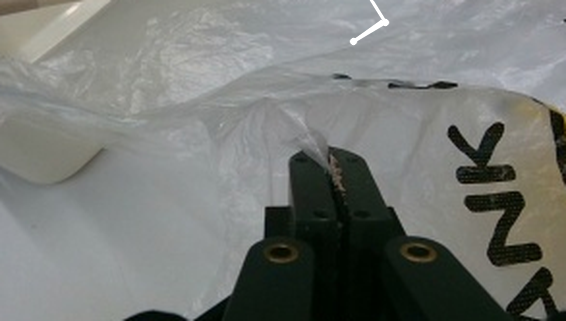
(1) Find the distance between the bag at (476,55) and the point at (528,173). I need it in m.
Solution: 0.087
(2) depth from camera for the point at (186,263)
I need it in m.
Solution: 0.251
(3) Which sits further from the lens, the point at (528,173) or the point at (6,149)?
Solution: point at (6,149)
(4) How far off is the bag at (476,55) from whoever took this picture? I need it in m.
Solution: 0.252
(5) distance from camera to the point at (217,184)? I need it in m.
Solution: 0.268
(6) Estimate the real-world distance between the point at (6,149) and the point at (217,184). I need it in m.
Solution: 0.131
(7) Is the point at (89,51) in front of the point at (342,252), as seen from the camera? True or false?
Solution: False.
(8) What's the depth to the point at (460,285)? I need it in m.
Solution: 0.061
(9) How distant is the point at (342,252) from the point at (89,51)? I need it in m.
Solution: 0.230
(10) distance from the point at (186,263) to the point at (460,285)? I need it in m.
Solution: 0.212
